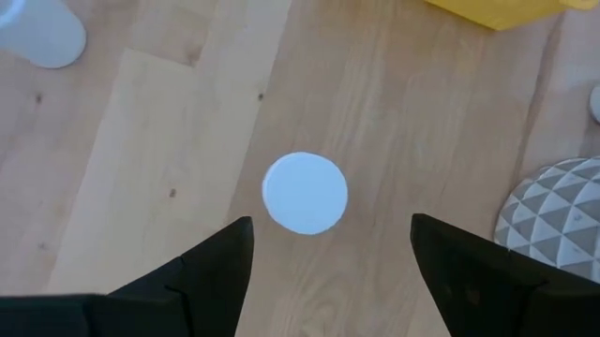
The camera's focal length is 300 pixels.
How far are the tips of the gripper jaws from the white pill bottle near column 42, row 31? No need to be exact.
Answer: 19 centimeters
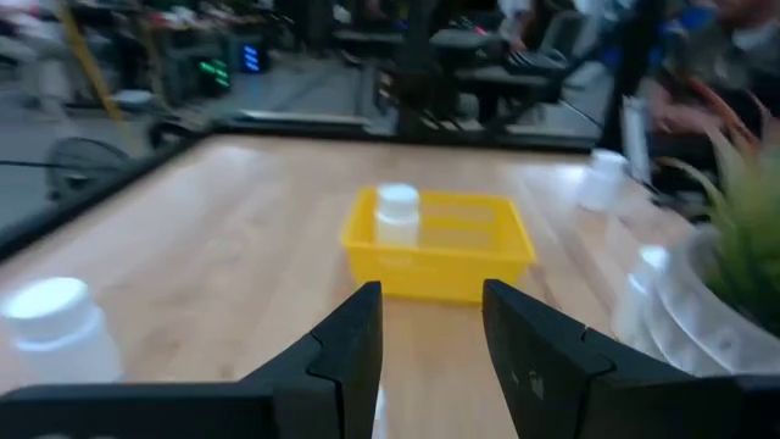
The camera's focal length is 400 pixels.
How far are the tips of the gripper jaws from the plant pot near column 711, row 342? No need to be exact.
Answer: 12 centimeters
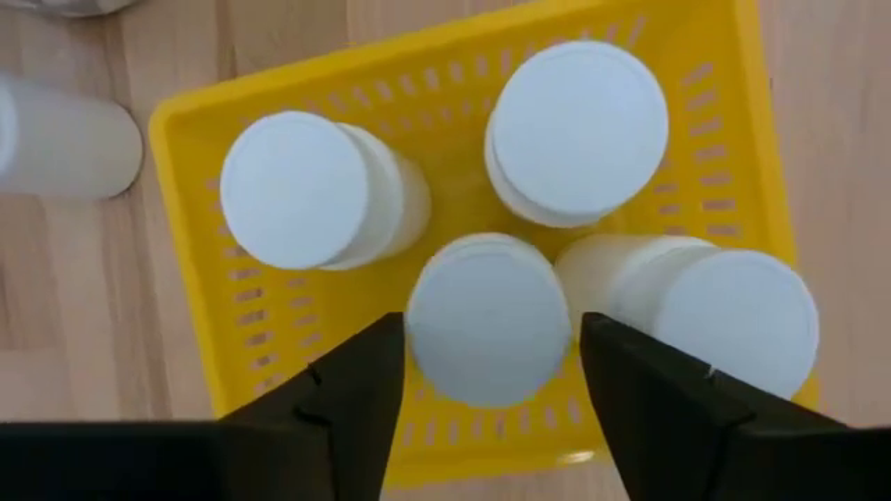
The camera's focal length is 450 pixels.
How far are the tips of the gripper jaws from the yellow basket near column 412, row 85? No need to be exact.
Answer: 7 centimeters
